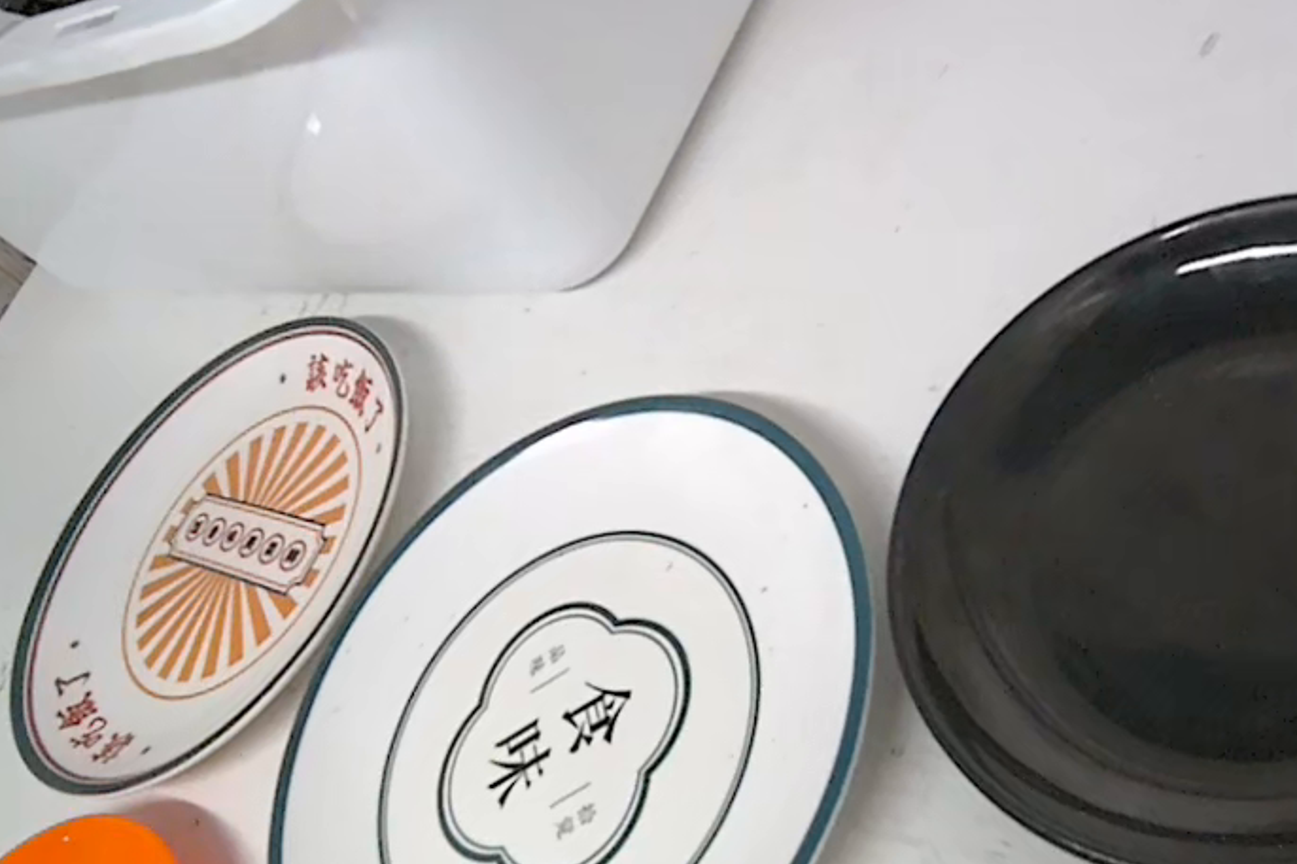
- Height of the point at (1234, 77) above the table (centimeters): 0
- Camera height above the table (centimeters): 25
